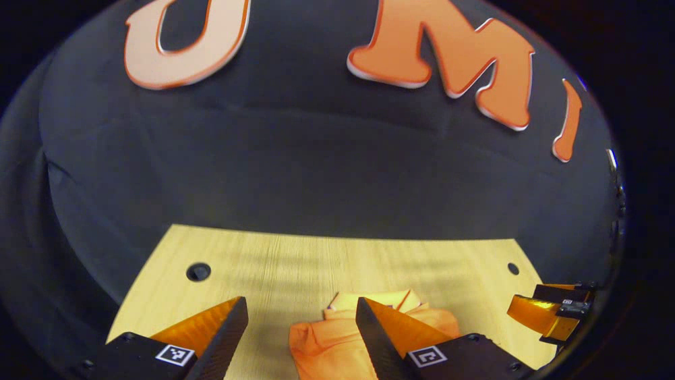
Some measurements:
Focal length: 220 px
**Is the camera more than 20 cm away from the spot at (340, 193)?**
yes

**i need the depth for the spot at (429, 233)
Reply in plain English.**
About 49.6 cm from the camera.

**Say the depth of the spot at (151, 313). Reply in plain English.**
The spot at (151, 313) sits about 22.6 cm away.

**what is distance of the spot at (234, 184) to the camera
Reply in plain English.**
Its depth is about 34.6 cm.

